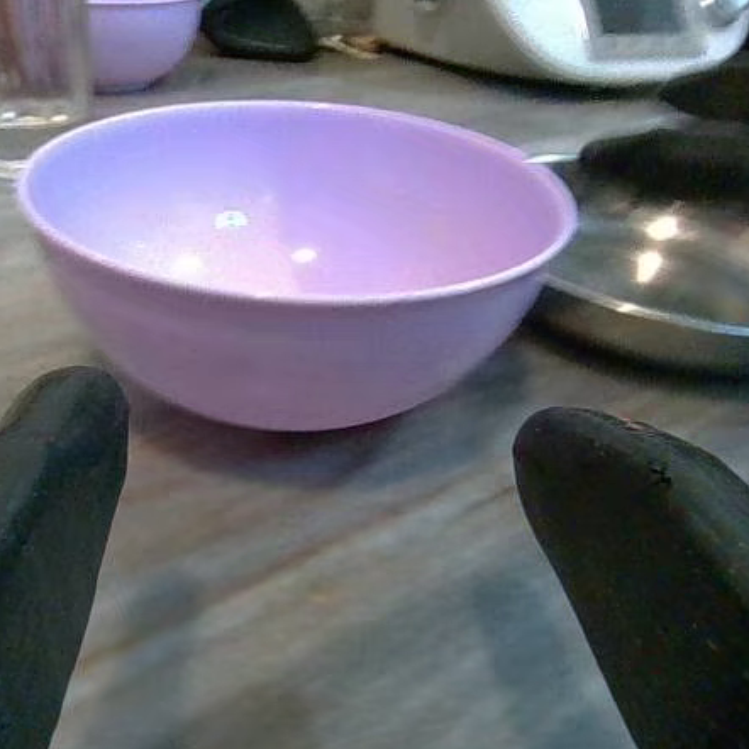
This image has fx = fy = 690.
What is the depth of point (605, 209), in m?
0.299
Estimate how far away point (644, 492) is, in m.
0.074
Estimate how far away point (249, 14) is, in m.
0.599
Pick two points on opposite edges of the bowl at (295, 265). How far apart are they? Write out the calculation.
Real size ~ 10.7 cm
Edges: (47, 256), (539, 275)
Apparent size = sqrt((539 - 47)**2 + (275 - 256)**2) = 492 px
